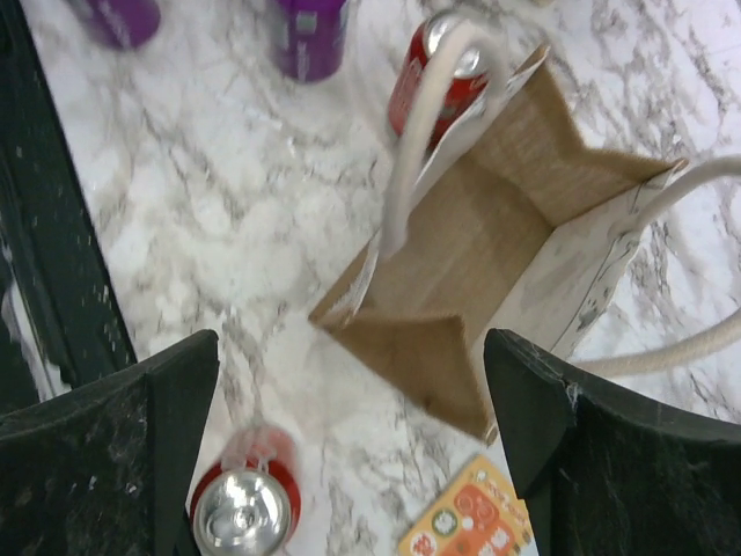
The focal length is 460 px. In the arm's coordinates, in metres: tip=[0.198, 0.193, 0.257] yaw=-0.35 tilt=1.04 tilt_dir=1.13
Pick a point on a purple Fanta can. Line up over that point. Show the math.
Purple Fanta can: pixel (307, 28)
Going straight down, the gripper lands at: (318, 344)
Gap right in the picture ≈ -0.015 m
Gap up in the picture ≈ 0.228 m
Picture right, in the arm's axes = (cos(yaw), sin(yaw)) = (cos(-0.35), sin(-0.35)) = (0.939, -0.343)
Picture up, in the arm's axes = (-sin(yaw), cos(yaw)) = (0.343, 0.939)
Move = gap right × picture right + gap up × picture up = -0.015 × (0.939, -0.343) + 0.228 × (0.343, 0.939) = (0.064, 0.219) m
New position = tip + move = (0.198, 0.193) + (0.064, 0.219) = (0.262, 0.412) m
Length of the move = √(0.064² + 0.219²) = 0.228 m
Lined up to begin with (within 0.02 m)? 0.228 ≥ 0.02, so no
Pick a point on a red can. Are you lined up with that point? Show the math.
Red can: pixel (263, 448)
Going straight down, the gripper lands at: (318, 344)
Gap right in the picture ≈ -0.039 m
Gap up in the picture ≈ -0.068 m
Picture right, in the arm's axes = (cos(yaw), sin(yaw)) = (cos(-0.35), sin(-0.35)) = (0.939, -0.343)
Picture up, in the arm's axes = (-sin(yaw), cos(yaw)) = (0.343, 0.939)
Move = gap right × picture right + gap up × picture up = -0.039 × (0.939, -0.343) + (-0.068) × (0.343, 0.939) = (-0.060, -0.050) m
New position = tip + move = (0.198, 0.193) + (-0.060, -0.050) = (0.138, 0.143) m
Length of the move = √((-0.060)² + (-0.050)²) = 0.078 m
Lined up (within 0.02 m)? 0.078 ≥ 0.02, so no
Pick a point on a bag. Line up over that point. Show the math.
Bag: pixel (528, 225)
Going straight down, the gripper lands at: (318, 344)
Gap right in the picture ≈ 0.192 m
Gap up in the picture ≈ 0.107 m
Picture right, in the arm's axes = (cos(yaw), sin(yaw)) = (cos(-0.35), sin(-0.35)) = (0.939, -0.343)
Picture up, in the arm's axes = (-sin(yaw), cos(yaw)) = (0.343, 0.939)
Move = gap right × picture right + gap up × picture up = 0.192 × (0.939, -0.343) + 0.107 × (0.343, 0.939) = (0.217, 0.035) m
New position = tip + move = (0.198, 0.193) + (0.217, 0.035) = (0.415, 0.228) m
Length of the move = √(0.217² + 0.035²) = 0.220 m
Lined up to begin with (within 0.02 m)? 0.220 ≥ 0.02, so no
